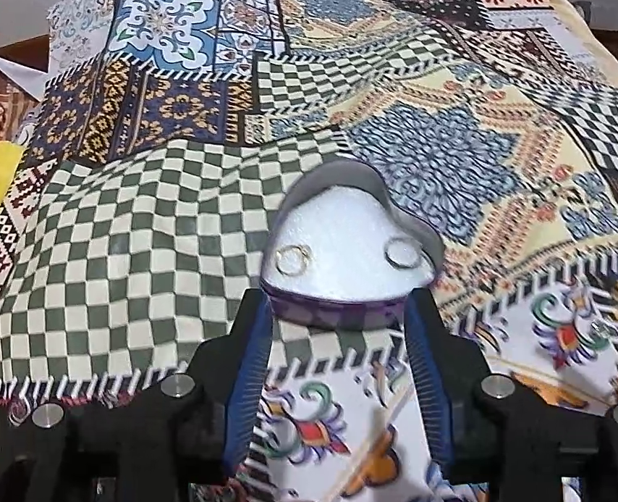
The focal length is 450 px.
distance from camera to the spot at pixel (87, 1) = 0.422 m
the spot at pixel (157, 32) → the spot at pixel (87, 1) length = 0.121 m
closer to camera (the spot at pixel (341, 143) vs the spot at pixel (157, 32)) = the spot at pixel (341, 143)
